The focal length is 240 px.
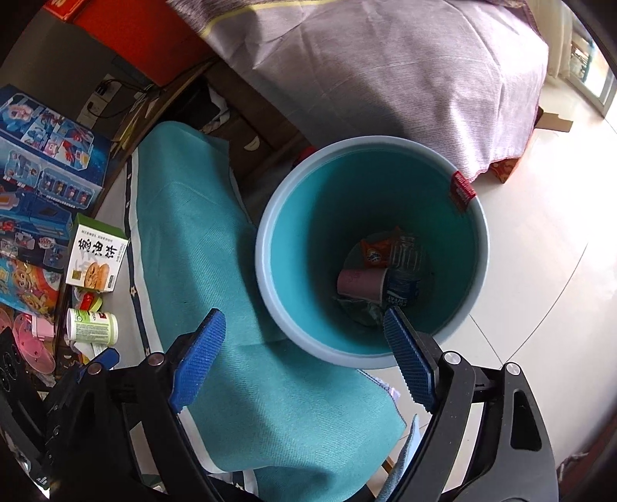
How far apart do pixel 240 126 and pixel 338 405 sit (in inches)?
23.70

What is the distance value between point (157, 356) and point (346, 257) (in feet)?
1.374

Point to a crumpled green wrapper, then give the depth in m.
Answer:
(359, 309), 0.391 m

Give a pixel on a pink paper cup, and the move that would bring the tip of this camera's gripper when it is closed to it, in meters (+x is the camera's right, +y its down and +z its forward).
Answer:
(361, 284), offset (0.092, 0.023, 0.255)

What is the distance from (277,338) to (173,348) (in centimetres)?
19.2

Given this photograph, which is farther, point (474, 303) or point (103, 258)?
point (103, 258)

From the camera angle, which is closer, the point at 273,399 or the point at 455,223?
the point at 273,399

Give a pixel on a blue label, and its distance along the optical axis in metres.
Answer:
(402, 287), 0.349 metres

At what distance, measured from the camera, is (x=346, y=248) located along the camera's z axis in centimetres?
45.0

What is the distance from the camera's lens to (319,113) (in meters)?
0.306

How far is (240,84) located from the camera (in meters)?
0.422

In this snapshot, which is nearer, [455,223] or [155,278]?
[455,223]

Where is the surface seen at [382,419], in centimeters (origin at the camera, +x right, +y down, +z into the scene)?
(9.4, 20.8, 22.3)

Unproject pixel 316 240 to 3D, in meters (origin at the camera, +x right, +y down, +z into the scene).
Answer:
(0.017, -0.012, 0.358)

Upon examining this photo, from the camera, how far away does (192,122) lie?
500 mm

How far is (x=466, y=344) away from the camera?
1.516ft

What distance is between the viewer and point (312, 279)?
1.128 ft

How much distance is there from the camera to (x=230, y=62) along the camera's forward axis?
1.063ft

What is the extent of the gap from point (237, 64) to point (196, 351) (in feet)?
1.525

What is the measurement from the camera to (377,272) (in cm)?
37.7

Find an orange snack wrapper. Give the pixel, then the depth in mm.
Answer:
(376, 249), 411 mm

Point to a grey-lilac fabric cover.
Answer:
(386, 70)
